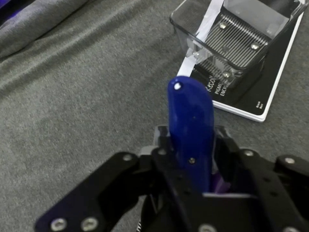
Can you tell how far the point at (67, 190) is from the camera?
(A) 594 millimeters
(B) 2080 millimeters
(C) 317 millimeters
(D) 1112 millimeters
(C)
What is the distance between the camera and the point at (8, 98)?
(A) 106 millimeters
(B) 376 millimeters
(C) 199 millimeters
(B)
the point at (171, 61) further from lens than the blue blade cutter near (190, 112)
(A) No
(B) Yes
(B)
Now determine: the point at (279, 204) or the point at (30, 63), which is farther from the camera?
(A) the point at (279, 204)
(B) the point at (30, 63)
(B)
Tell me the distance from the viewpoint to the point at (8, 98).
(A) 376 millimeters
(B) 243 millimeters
(A)
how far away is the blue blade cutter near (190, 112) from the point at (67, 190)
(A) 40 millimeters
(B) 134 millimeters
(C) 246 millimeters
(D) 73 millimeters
(C)
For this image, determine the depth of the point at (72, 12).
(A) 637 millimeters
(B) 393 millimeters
(B)
